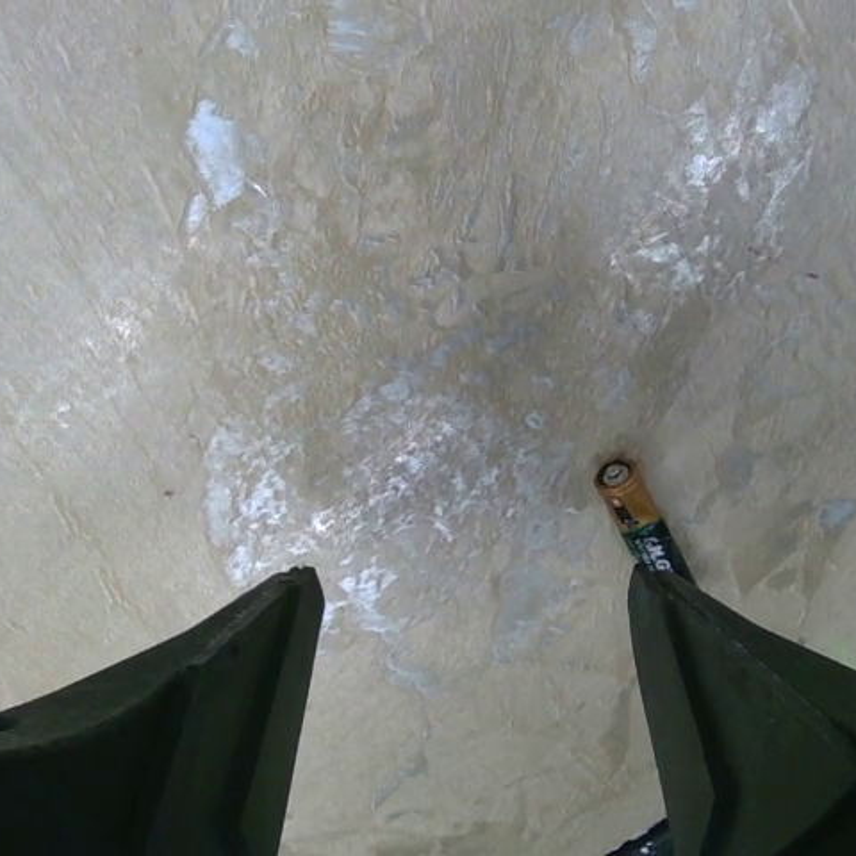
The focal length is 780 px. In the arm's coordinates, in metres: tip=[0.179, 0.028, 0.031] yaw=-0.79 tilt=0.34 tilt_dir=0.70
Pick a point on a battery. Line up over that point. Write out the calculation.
Battery: at (619, 480)
Going straight down, the gripper lands at: (472, 507)
Offset right in the image ≈ 0.031 m
Offset up in the image ≈ 0.009 m
Image right, in the arm's axes = (cos(yaw), sin(yaw)) = (cos(-0.79), sin(-0.79)) = (0.704, -0.710)
Image up, in the arm's axes = (-sin(yaw), cos(yaw)) = (0.710, 0.704)
Move = offset right * image right + offset up * image up = 0.031 * (0.704, -0.710) + 0.009 * (0.710, 0.704) = (0.028, -0.016) m
Target = tip + move = (0.179, 0.028) + (0.028, -0.016) = (0.207, 0.012) m
Length of the move = sqrt(0.028^2 + (-0.016)^2) = 0.032 m
Lined up before the move (within 0.02 m)? 0.032 >= 0.02, so no
